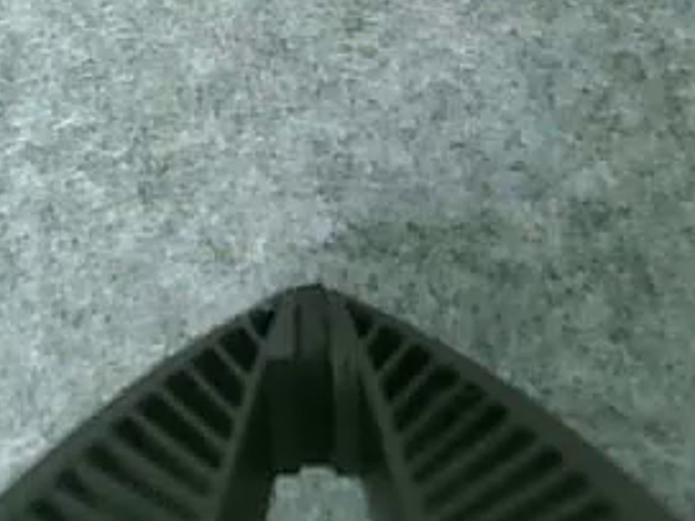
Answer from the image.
* **Euclidean the surface at (619, 422)–the surface at (514, 134) (inches):** 1.6
* **viewer distance to the surface at (514, 134) (inches):** 6.1
* **camera proximity the surface at (282, 323) vs the surface at (353, 123):** surface at (282, 323)
* **lens-to-surface at (292, 149) distance (inches):** 6.3
* **lens-to-surface at (412, 121) distance (inches):** 6.2
* **real distance the surface at (284, 75) to the surface at (292, 149) (inches):** 0.4
* **viewer distance to the surface at (619, 422) (inches):** 5.8
* **the surface at (284, 75) distance from viewpoint (inches):** 6.3
